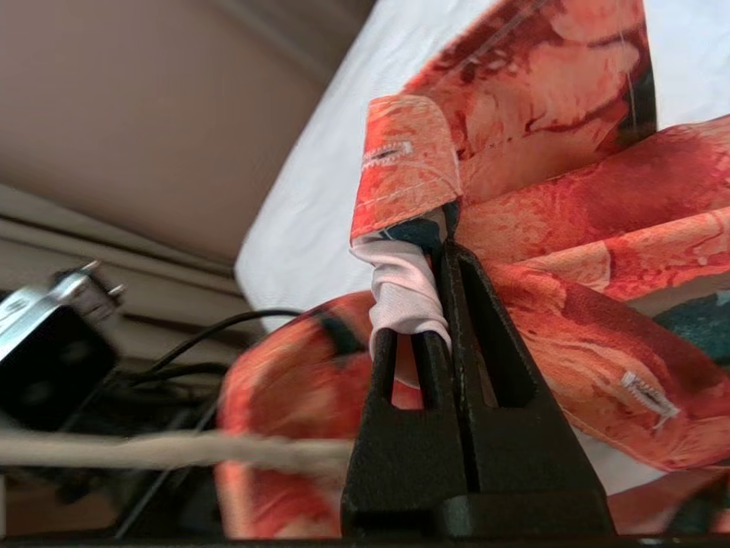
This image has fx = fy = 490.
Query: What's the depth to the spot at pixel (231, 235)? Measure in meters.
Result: I'd estimate 1.611 m.
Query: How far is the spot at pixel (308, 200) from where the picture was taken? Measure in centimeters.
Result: The depth is 79.7 cm.
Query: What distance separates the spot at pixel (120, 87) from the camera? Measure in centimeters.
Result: Maybe 127.9 cm.
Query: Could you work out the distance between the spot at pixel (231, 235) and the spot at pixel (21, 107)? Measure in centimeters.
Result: Around 62.0 cm.
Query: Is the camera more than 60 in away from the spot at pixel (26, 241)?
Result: No
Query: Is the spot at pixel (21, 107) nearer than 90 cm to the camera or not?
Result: No
